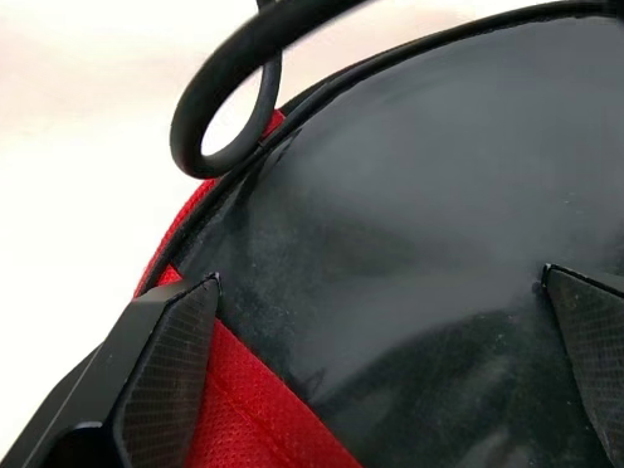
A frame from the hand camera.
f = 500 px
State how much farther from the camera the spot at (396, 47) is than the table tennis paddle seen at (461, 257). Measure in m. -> Approx. 0.044 meters.
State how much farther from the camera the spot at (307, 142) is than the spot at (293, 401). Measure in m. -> Approx. 0.036 meters.
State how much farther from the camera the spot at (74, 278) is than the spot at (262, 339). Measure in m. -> Approx. 0.026 meters.
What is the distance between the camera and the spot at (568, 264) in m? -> Approx. 0.106 meters.
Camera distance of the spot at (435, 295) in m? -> Approx. 0.103 meters.
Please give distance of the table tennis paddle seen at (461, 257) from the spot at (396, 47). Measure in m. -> Approx. 0.076 meters.
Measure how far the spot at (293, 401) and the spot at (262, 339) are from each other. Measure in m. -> Approx. 0.018 meters.
